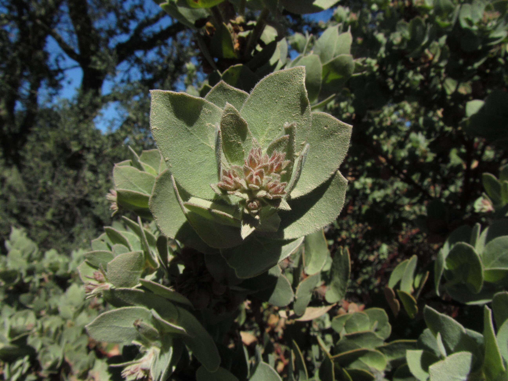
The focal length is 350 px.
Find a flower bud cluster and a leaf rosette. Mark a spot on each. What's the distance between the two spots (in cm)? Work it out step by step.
Flower bud cluster: pixel (256, 179), depth ≈ 12.7 cm
Leaf rosette: pixel (247, 170), depth ≈ 13.1 cm
Gap across the image ≈ 0.5 cm
Depth gap = 13.1 - 12.7 = 0.4 cm
Distance = √(gap across the image² + depth gap²) = √(0.5² + 0.4²) = 0.6 cm
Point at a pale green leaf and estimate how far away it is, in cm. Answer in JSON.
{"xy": [186, 138], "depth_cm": 13.8}
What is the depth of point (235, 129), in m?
0.136
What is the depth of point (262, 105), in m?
0.144
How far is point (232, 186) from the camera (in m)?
0.131
